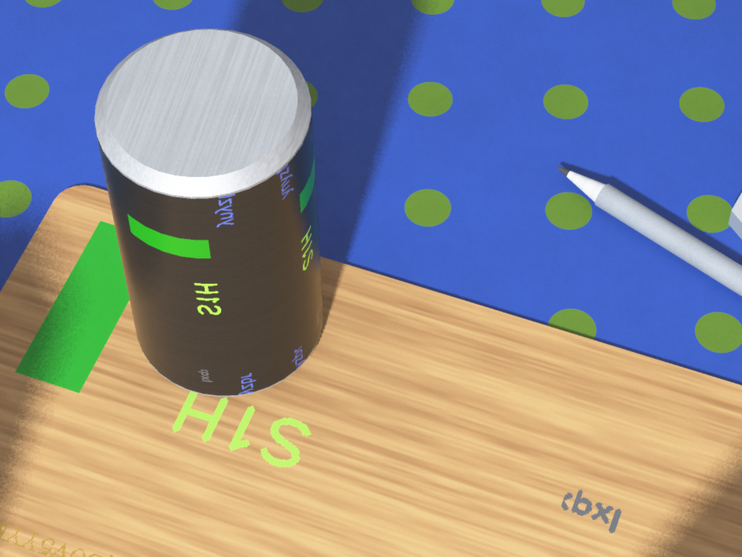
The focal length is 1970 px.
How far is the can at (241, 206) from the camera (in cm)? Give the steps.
Real size ≈ 6.5 cm
Opposite edges: (116, 232), (316, 192)
Apparent size = √((316 - 116)² + (232 - 192)²) = 204 px
Distance from the camera = focal length · real size / apparent size = 1970 · 6.5 / 204 = 62.8 cm
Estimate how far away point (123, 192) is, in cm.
59.7
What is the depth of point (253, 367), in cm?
66.4
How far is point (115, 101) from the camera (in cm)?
59.8
